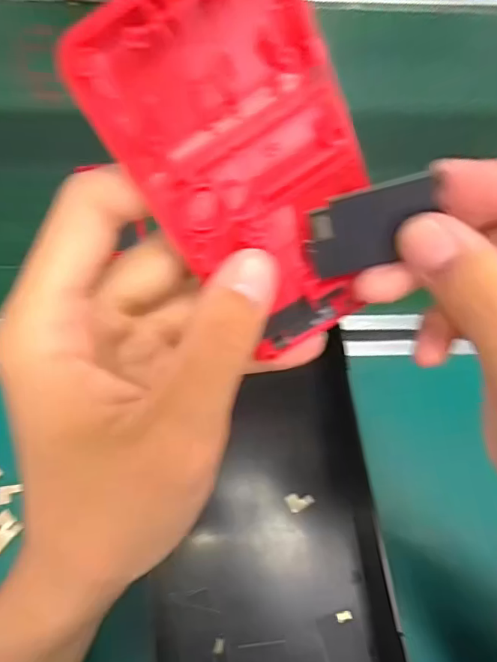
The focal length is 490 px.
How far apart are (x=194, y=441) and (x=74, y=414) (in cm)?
3.6

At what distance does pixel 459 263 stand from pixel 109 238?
0.346ft

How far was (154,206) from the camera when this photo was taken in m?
0.15

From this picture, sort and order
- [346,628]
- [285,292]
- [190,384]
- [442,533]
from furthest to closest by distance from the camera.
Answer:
[442,533] > [346,628] > [285,292] > [190,384]

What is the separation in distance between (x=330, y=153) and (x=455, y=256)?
0.157 ft

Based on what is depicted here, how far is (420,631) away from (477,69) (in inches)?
29.20

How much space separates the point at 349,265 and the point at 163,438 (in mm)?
84

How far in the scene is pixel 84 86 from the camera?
126 millimetres

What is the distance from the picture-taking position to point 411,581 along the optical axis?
38.9 centimetres

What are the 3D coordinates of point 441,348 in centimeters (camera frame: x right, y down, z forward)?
(6.5, 0.6, 17.2)

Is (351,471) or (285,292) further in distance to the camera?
(351,471)

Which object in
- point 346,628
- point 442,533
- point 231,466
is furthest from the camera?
point 231,466

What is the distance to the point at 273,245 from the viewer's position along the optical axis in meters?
0.17

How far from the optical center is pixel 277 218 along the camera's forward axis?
0.548 ft

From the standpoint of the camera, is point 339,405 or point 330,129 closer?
point 330,129

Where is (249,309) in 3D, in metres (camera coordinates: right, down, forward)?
(0.000, -0.007, 0.154)

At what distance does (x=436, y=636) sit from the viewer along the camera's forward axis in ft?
1.22

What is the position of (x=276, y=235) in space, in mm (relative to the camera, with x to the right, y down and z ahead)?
(9, -32, 169)

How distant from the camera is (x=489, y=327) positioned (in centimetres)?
15.2

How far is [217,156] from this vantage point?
5.67 inches

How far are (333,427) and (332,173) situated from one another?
26.8 centimetres

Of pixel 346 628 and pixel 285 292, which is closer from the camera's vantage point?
pixel 285 292

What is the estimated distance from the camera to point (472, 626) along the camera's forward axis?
0.36 metres
